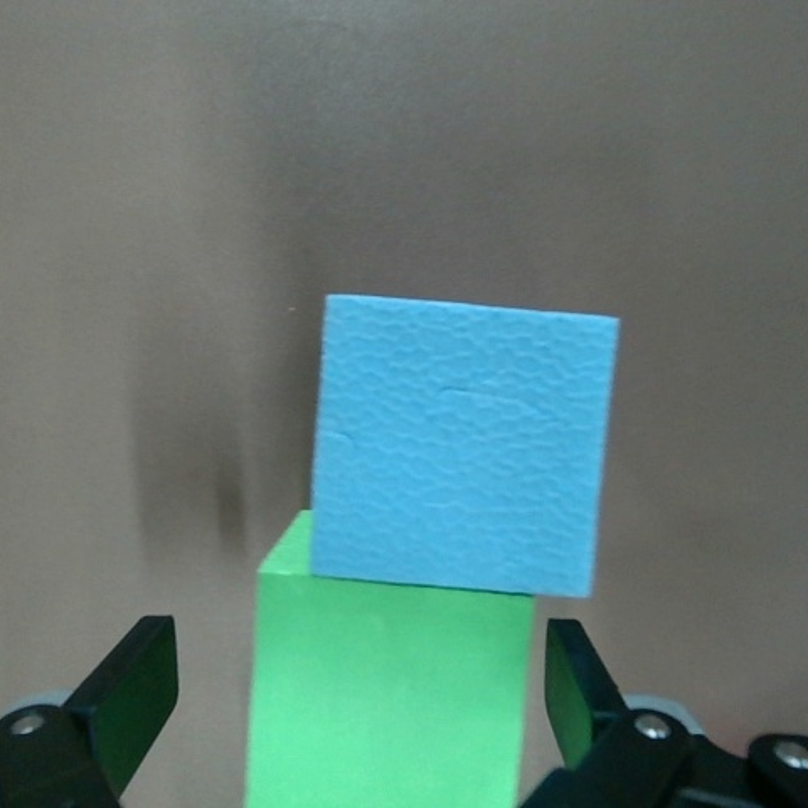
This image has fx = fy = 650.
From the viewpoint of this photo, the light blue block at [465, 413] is 13 cm away.
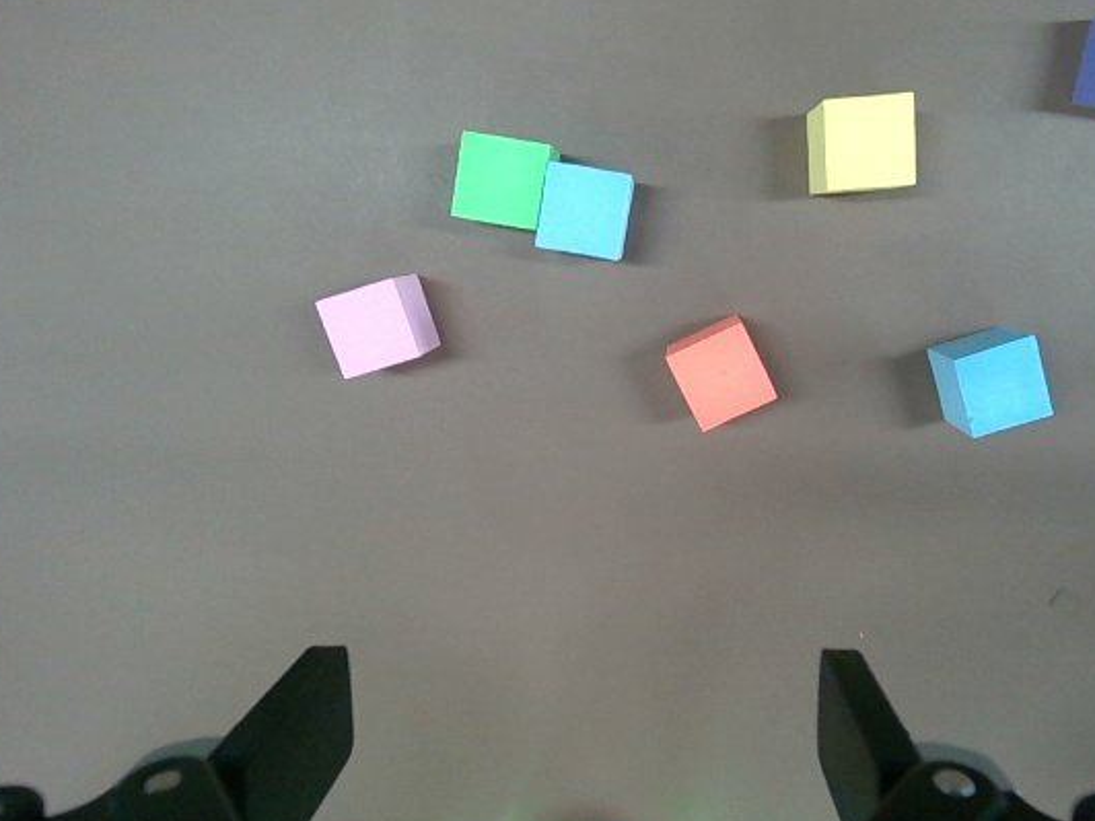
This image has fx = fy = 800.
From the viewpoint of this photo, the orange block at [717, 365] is 57 cm away.
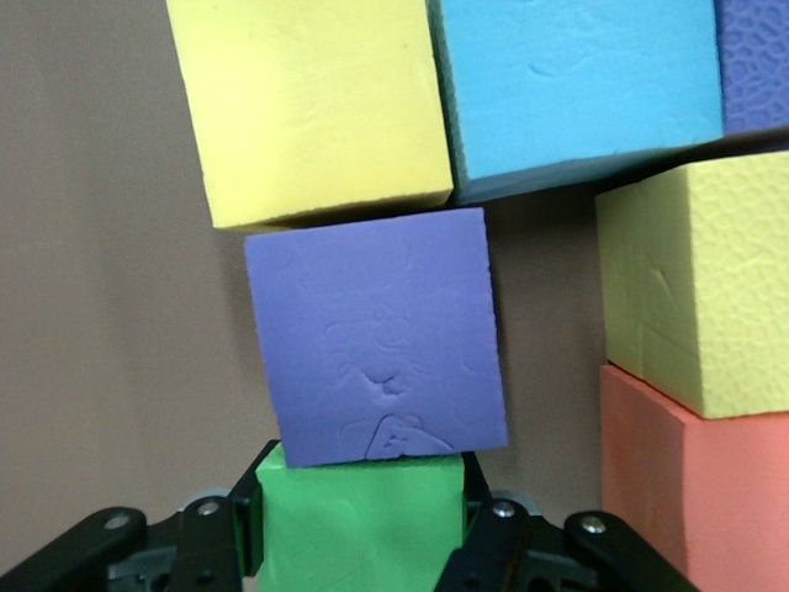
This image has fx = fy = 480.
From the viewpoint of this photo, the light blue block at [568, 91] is 11 cm away.
